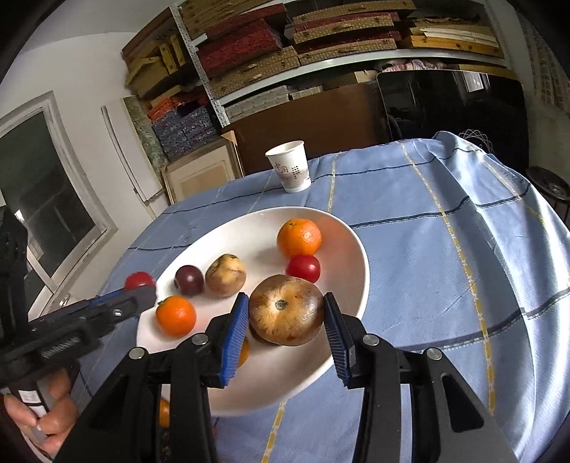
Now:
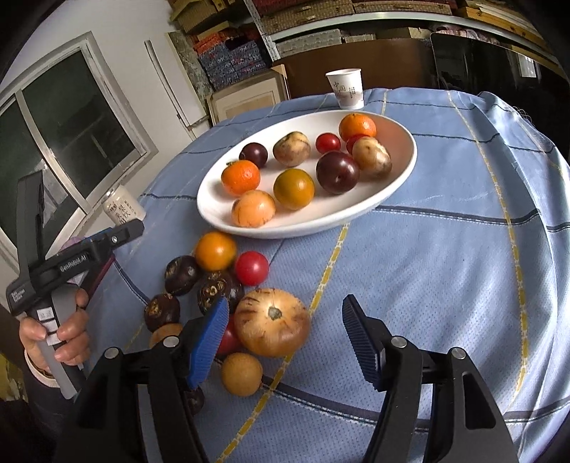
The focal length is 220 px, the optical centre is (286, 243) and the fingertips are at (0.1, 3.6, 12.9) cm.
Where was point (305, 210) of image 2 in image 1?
[240, 374]
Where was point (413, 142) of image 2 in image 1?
[362, 251]
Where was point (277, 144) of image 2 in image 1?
[209, 272]
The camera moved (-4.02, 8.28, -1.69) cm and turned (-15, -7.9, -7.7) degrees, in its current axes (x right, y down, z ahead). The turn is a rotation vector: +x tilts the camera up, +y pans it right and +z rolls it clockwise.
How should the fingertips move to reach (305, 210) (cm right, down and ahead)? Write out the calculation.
In image 1: (240, 374)
Lens distortion: too large to triangulate
Depth by eye ≈ 20.4 cm
Right of the camera = (x − centre x) × depth ÷ focal length = (305 − 286) × 20.4 ÷ 220 = 1.8 cm
Down from the camera = (y − centre y) × depth ÷ focal length = (210 − 243) × 20.4 ÷ 220 = -3.1 cm
Offset = (right, down, depth) − fingertips = (1.8, -3.1, 20.4) − (0.1, 3.6, 12.9) = (1.7, -6.7, 7.5) cm
If I closed now, would that point be between the fingertips? no
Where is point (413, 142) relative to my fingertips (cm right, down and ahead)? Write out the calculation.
In image 1: (362, 251)
Lens distortion: too large to triangulate
Depth by eye ≈ 17.6 cm
Right of the camera ≈ 12.7 cm
Down from the camera ≈ -10.0 cm
Offset = (right, down, depth) − fingertips = (12.7, -10.0, 17.6) − (0.1, 3.6, 12.9) = (12.6, -13.6, 4.7) cm
If I closed now, would that point be between the fingertips? no
